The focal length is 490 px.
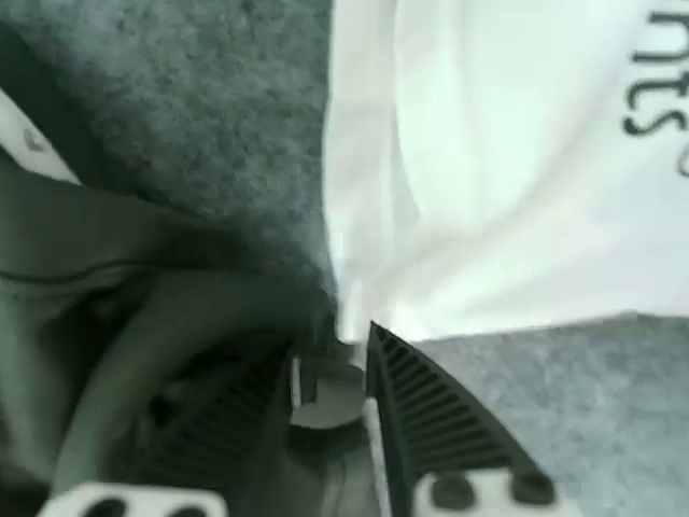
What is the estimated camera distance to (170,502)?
0.237 feet

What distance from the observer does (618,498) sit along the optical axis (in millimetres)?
183

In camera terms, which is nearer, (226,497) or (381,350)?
(226,497)

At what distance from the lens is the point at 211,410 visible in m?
0.098

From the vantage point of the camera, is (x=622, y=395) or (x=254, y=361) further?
(x=622, y=395)

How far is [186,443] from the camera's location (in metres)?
0.089

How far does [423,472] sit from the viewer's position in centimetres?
8.3

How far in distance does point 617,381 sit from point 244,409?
0.121 meters

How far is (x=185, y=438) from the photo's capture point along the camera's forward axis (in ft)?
0.294

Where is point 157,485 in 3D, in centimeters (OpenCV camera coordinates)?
(-2.8, 3.7, 7.9)

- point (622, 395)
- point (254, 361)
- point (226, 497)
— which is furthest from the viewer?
point (622, 395)

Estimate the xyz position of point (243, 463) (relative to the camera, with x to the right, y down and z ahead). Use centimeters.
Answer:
(-1.6, 3.7, 8.7)

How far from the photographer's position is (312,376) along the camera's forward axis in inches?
5.06

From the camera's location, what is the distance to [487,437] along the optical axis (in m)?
0.089

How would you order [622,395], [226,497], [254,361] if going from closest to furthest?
[226,497] < [254,361] < [622,395]

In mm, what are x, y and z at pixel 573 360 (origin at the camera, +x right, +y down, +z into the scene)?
(73, 32, 150)

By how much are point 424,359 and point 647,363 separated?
0.279 ft

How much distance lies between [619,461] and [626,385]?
3.8 centimetres

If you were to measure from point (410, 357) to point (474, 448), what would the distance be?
0.031 metres

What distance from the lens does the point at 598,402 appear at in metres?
0.159
